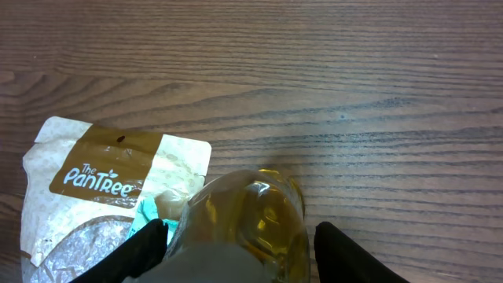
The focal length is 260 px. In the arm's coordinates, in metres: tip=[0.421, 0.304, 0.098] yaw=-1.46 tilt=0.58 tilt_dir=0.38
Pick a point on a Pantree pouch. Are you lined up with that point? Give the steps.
Pantree pouch: pixel (98, 167)
Going straight down, the gripper lands at: (272, 202)
Gap right in the image ≈ -0.135 m
Gap up in the image ≈ 0.025 m
Image right, in the arm's axes = (cos(yaw), sin(yaw)) = (cos(-1.46), sin(-1.46)) = (0.111, -0.994)
Image up, in the arm's axes = (-sin(yaw), cos(yaw)) = (0.994, 0.111)
Move = gap right × image right + gap up × image up = -0.135 × (0.111, -0.994) + 0.025 × (0.994, 0.111) = (0.010, 0.137) m
New position = tip + move = (0.421, 0.304) + (0.010, 0.137) = (0.431, 0.441) m
Distance to move = √(0.010² + 0.137²) = 0.137 m
Lined up (within 0.02 m)? 0.137 ≥ 0.02, so no
